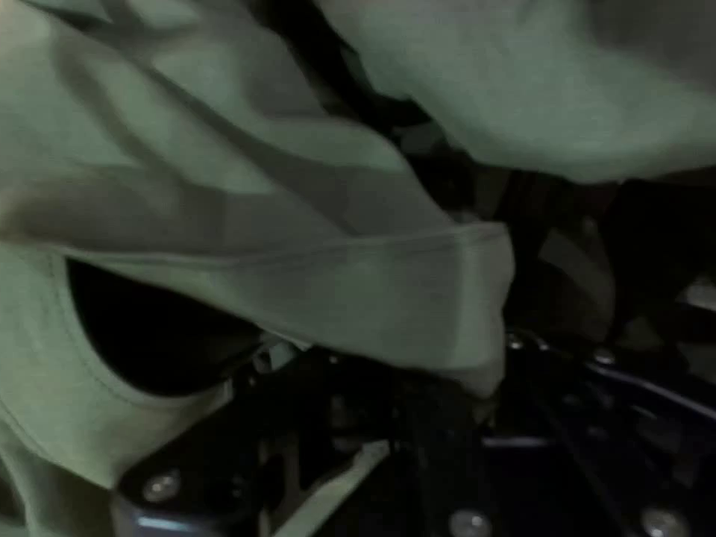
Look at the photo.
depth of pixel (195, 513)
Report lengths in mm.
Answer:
81 millimeters
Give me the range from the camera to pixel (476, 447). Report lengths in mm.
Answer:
87 millimeters
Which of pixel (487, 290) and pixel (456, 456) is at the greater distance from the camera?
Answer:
Pixel (487, 290)
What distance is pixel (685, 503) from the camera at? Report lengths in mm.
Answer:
74 millimeters
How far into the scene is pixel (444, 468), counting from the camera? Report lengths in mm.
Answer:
80 millimeters
